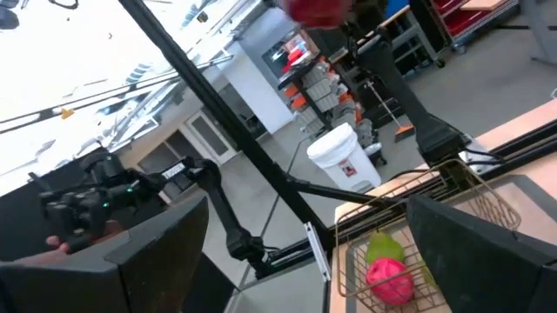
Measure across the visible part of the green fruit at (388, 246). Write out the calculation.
True size ≈ 6.4 cm
Edges: (367, 248), (400, 245)
Apparent size = √((400 - 367)² + (248 - 245)²) = 33 px
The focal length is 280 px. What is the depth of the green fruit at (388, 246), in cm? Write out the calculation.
Depth = focal length · true size / apparent size = 280 · 6.4 / 33 = 54.3 cm
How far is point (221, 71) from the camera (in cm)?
544.2
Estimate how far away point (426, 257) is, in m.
0.094
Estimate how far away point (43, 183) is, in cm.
175.9
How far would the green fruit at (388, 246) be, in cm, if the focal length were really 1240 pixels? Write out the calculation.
Depth = focal length · true size / apparent size = 1240 · 6.4 / 33 = 240.5 cm
